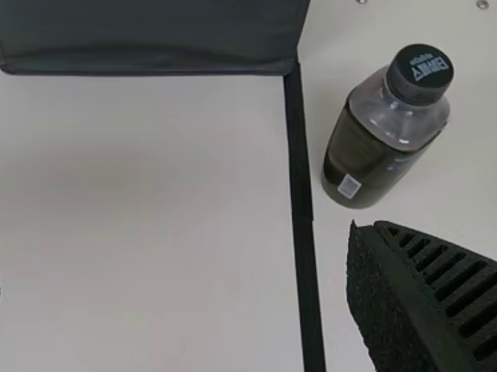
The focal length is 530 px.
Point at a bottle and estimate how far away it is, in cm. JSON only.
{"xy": [394, 111], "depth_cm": 36.0}
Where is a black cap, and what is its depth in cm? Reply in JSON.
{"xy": [421, 70], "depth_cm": 33.9}
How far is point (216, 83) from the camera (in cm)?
53.2
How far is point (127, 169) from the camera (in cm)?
48.7
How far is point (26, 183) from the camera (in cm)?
47.7
